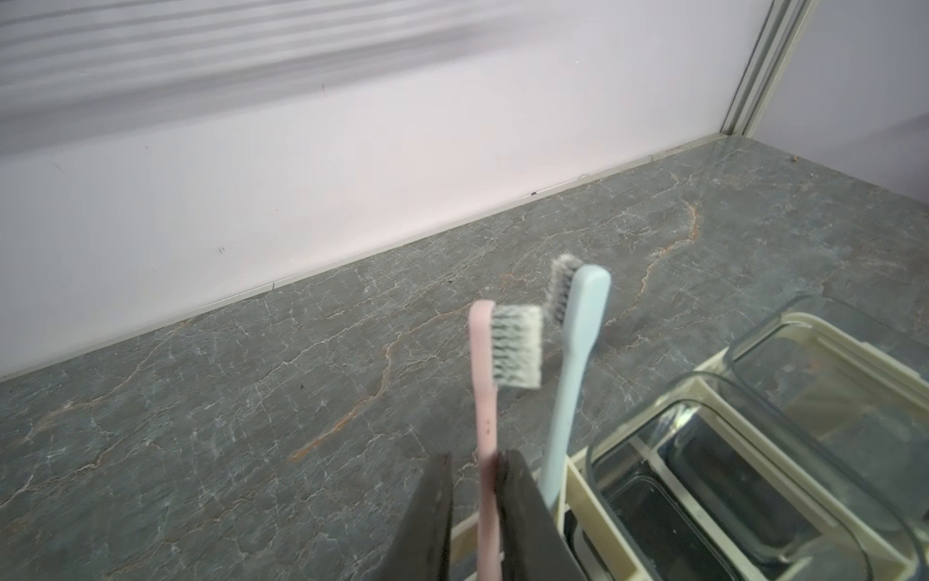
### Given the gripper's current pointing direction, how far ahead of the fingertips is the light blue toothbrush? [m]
~0.016 m.

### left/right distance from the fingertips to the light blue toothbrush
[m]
0.030 m to the right.

